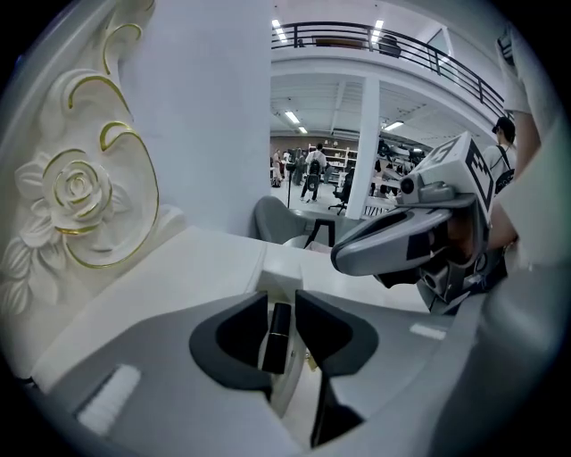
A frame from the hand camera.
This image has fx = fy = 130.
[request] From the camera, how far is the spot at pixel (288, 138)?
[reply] ~3.662 m.
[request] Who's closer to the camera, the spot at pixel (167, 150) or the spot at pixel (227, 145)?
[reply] The spot at pixel (167, 150).
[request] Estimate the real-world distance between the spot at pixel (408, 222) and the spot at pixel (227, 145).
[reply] ~0.350 m.
